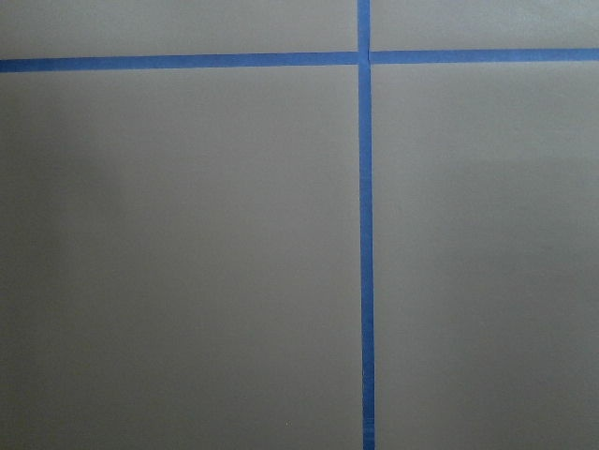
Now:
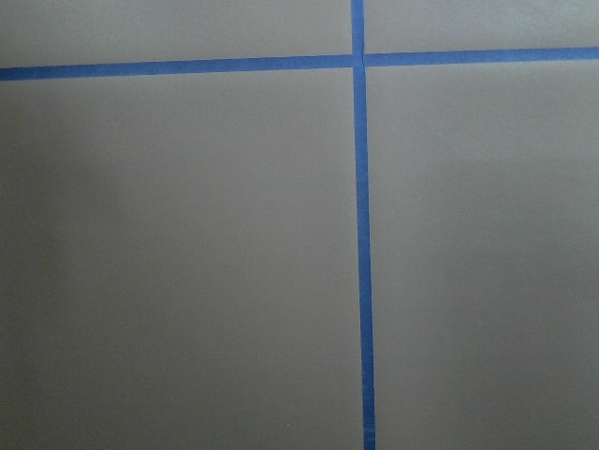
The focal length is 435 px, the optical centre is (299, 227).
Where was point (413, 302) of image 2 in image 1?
[415, 302]
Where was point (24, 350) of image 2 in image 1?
[22, 345]
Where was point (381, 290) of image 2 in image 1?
[383, 289]
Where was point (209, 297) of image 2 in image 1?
[209, 294]
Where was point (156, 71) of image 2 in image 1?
[159, 65]
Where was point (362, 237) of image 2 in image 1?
[365, 236]
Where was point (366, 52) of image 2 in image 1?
[372, 49]
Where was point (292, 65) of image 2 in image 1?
[297, 61]
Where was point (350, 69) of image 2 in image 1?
[355, 67]
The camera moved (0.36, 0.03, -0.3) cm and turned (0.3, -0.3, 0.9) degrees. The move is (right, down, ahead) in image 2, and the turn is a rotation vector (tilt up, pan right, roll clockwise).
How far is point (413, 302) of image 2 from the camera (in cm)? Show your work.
In image 1: (415, 302)
Lens distortion: small
Without the rotation = (415, 302) rotated by (-0.3, 0.3, -0.9) degrees = (419, 303)
Shift in x = 419 − 413 = 6 px, too small to triangulate
Depth by eye ≈ 35.0 cm
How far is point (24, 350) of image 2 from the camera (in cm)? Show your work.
In image 1: (22, 345)
Lens distortion: small
Without the rotation = (22, 345) rotated by (-0.3, 0.3, -0.9) degrees = (27, 351)
Shift in x = 27 − 24 = 3 px, too small to triangulate
Depth by eye ≈ 35.1 cm
